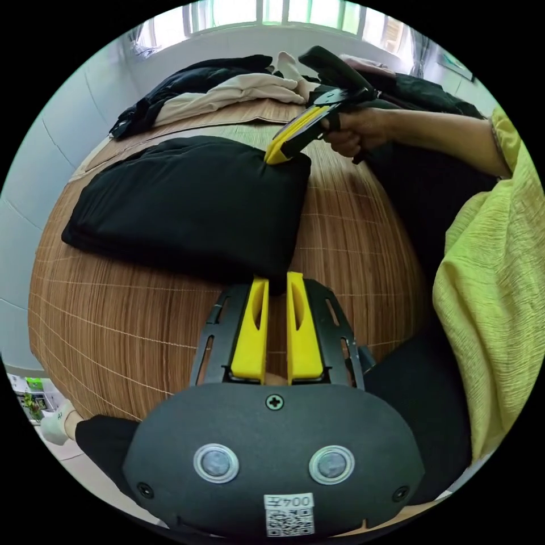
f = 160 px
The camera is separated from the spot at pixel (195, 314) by 20.1 cm.
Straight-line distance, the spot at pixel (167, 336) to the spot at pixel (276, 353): 15.6 cm.
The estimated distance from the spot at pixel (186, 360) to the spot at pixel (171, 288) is 10.6 cm.
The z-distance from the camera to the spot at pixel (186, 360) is 18.2 cm.
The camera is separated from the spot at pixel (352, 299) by 21.8 cm.
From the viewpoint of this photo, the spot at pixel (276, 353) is 19.3 cm away.
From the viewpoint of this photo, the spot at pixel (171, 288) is 20.7 cm away.
